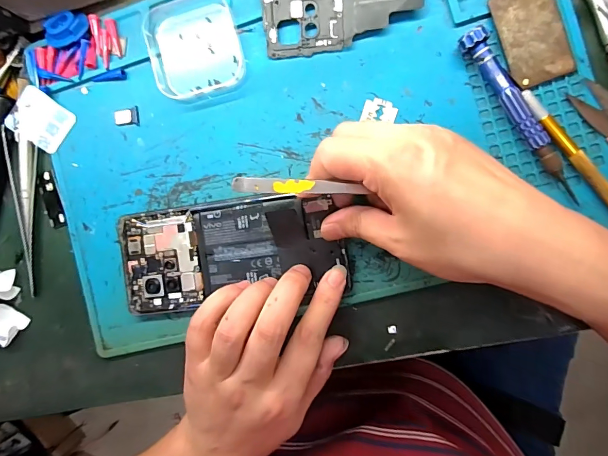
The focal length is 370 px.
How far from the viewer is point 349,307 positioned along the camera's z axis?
26.1 cm

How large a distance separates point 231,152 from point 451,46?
16.5 centimetres

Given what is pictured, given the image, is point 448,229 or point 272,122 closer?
point 448,229

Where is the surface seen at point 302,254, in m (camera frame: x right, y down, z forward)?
(-0.001, 0.017, 0.253)

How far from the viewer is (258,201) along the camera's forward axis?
0.853 feet

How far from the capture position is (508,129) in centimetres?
23.4

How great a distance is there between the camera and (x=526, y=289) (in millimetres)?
172

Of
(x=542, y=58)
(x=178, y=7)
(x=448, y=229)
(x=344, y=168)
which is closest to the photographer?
(x=448, y=229)

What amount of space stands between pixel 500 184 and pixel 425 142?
0.04 metres

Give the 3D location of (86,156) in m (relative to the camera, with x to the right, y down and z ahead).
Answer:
(-0.167, -0.056, 0.289)

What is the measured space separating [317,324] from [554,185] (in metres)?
0.17

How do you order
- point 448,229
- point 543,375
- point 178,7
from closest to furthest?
1. point 448,229
2. point 178,7
3. point 543,375

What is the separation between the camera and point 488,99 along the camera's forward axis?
9.25 inches

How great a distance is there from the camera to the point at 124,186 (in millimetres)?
285

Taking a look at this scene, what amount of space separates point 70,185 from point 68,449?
116.0 centimetres

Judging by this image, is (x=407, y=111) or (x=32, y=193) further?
(x=32, y=193)

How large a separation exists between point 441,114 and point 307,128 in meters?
0.09

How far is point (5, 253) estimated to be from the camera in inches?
12.16

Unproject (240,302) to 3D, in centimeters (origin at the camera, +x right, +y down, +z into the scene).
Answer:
(-3.8, 4.4, 22.9)

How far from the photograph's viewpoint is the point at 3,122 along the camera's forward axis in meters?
0.28

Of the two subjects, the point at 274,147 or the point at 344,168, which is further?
the point at 274,147

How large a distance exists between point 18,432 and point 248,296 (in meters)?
1.24

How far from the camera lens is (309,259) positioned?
25.2 cm
